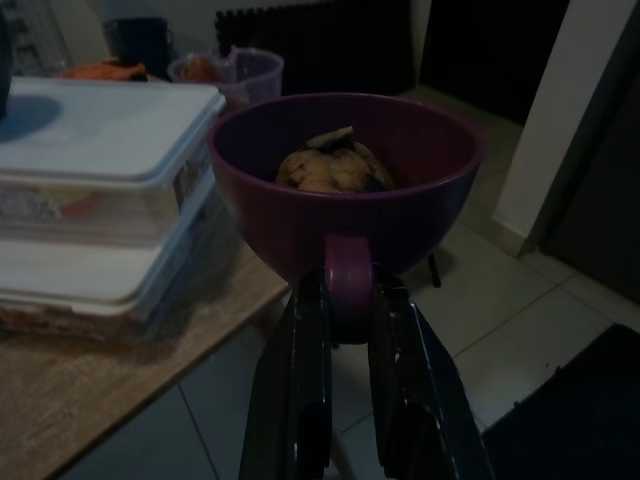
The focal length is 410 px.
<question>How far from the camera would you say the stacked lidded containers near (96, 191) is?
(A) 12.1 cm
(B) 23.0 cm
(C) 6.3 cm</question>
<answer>(B)</answer>
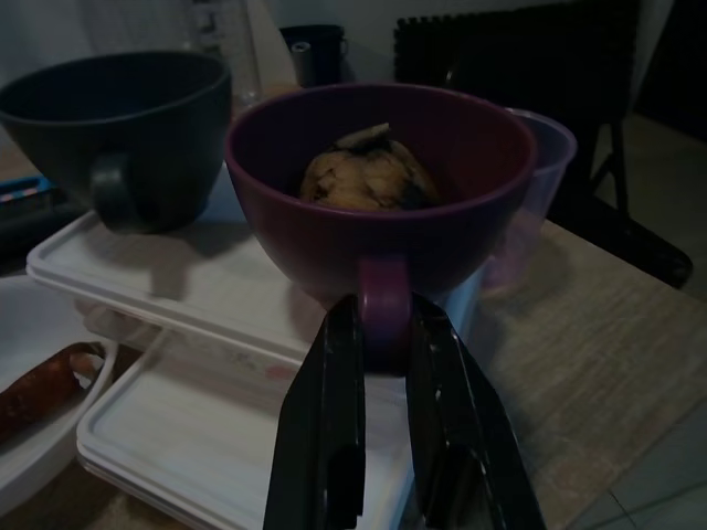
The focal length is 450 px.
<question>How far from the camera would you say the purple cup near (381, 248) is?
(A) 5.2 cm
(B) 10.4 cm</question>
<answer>(B)</answer>
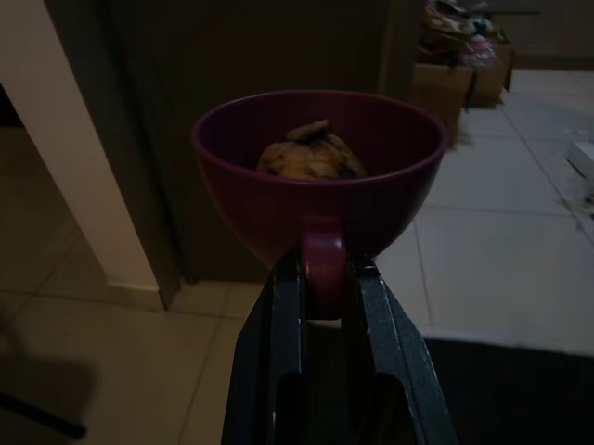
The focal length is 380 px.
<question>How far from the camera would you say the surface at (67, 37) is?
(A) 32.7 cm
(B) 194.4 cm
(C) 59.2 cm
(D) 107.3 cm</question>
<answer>(C)</answer>
